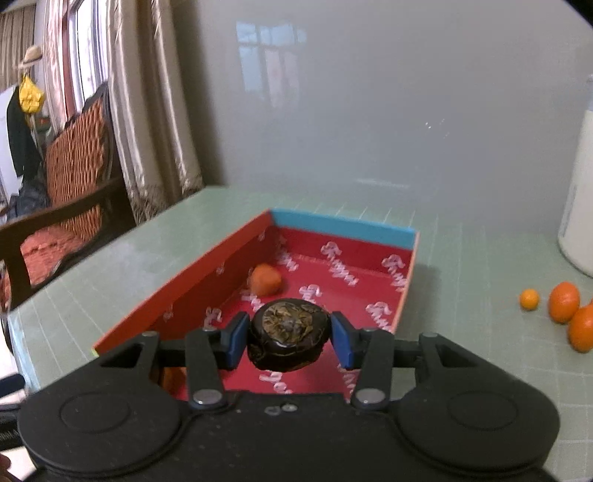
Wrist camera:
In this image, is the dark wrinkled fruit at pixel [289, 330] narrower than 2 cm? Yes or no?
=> No
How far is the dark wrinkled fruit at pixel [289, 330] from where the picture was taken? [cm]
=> 11.7 cm
